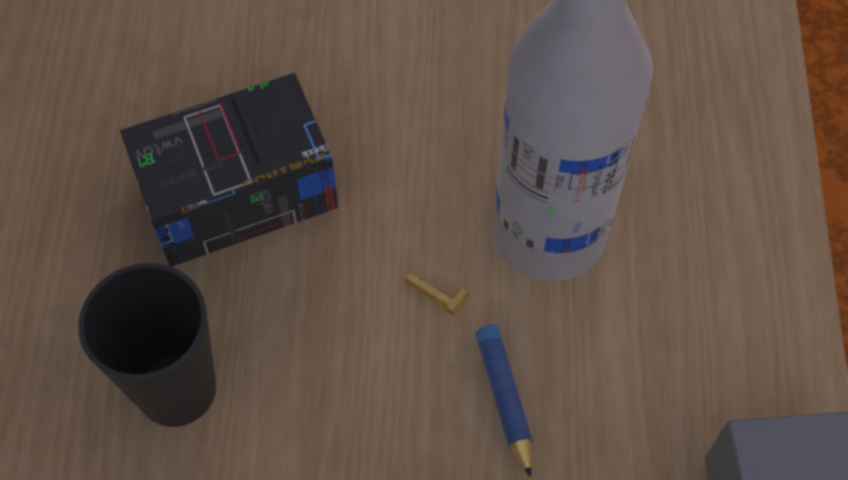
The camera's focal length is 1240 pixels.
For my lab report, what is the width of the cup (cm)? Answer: 6.6 cm
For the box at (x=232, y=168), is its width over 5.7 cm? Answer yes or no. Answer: Yes
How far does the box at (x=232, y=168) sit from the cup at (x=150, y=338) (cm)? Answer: 11.5 cm
